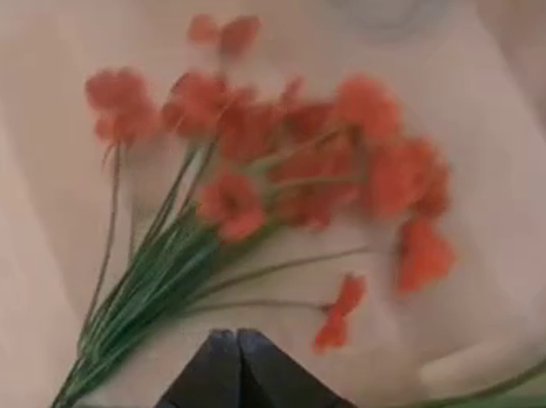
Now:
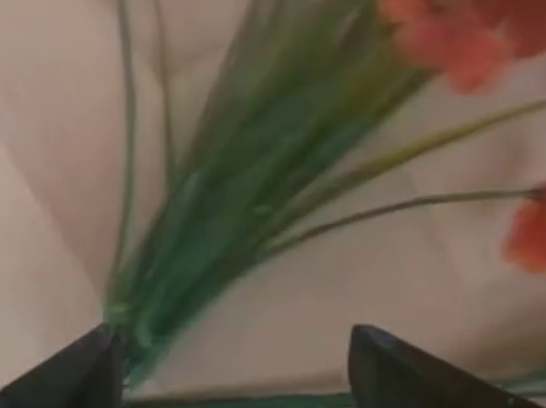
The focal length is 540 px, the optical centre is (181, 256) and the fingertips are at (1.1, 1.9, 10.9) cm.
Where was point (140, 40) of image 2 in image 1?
[123, 202]
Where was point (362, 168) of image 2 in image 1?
[235, 276]
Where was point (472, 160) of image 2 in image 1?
[296, 280]
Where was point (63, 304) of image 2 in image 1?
[63, 336]
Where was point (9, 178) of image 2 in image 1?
[46, 254]
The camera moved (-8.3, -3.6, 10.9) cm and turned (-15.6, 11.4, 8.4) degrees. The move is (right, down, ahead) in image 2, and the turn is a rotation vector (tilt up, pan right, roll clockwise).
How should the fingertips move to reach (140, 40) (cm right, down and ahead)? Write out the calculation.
In image 1: (123, 202)
Lens distortion: small
Corrected for the turn = (123, 202) rotated by (15.6, -11.4, -8.4) degrees = (-18, 58)
Disparity in x = -18 − 140 = -158 px
Pixels from centre = -18 − 181 = -199 px
Depth = (focal length × move right − pixels from centre × move ahead) / disparity = (540 × (-8.3) − (-199) × 10.9) / (-158) = (-4482 − (-2169.1)) / (-158) = -2312.9 / (-158) = 14.6 cm
Right of the camera = (x − centre x) × depth / focal length = (140 − 181) × 14.6 / 540 = -1.1 cm
Down from the camera = (y − centre y) × depth / focal length = (40 − 256) × 14.6 / 540 = -5.8 cm
Offset = (right, down, depth) − fingertips = (-1.1, -5.8, 14.6) − (1.1, 1.9, 10.9) = (-2.2, -7.7, 3.7) cm
Would the fingertips close on that exact spot? no
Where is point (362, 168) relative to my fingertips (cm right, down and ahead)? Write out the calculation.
In image 1: (235, 276)
Lens distortion: small
Corrected for the turn = (235, 276) rotated by (15.6, -11.4, -8.4) degrees = (118, 126)
Disparity in x = 118 − 362 = -244 px
Pixels from centre = 118 − 181 = -63 px
Depth = (focal length × move right − pixels from centre × move ahead) / disparity = (540 × (-8.3) − (-63) × 10.9) / (-244) = (-4482 − (-686.7)) / (-244) = -3795.3 / (-244) = 15.6 cm
Right of the camera = (x − centre x) × depth / focal length = (362 − 181) × 15.6 / 540 = 5.2 cm
Down from the camera = (y − centre y) × depth / focal length = (168 − 256) × 15.6 / 540 = -2.5 cm
Offset = (right, down, depth) − fingertips = (5.2, -2.5, 15.6) − (1.1, 1.9, 10.9) = (4.1, -4.4, 4.7) cm
Would the fingertips close on that exact spot? no
